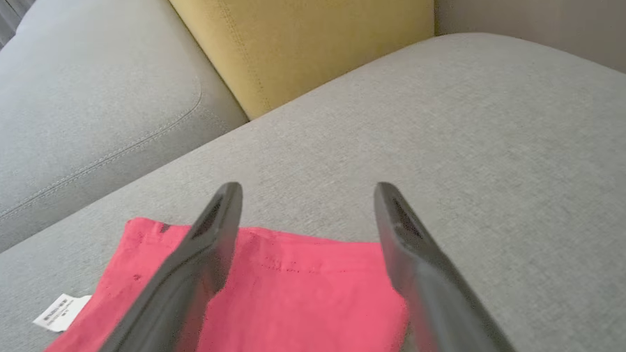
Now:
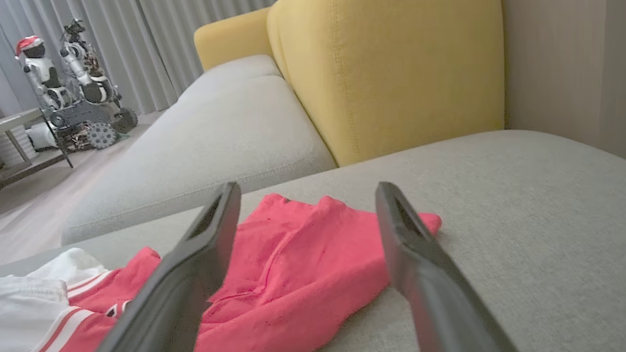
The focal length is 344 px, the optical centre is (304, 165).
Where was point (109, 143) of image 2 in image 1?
out of view
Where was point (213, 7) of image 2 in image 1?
out of view
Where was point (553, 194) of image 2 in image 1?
[557, 155]
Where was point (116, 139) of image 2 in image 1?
out of view
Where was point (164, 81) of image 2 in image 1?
out of view
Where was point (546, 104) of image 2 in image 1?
out of view
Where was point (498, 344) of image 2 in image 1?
on the gripper
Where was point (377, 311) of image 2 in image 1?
out of view
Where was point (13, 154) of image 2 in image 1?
out of view
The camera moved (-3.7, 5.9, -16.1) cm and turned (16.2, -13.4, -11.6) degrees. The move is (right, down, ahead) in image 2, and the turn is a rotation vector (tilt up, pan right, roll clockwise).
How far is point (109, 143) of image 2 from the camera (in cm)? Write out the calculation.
In image 1: out of view, so can't triangulate
Estimated depth ~ 274.9 cm
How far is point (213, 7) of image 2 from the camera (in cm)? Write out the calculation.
In image 1: out of view, so can't triangulate
Estimated depth ~ 343.9 cm
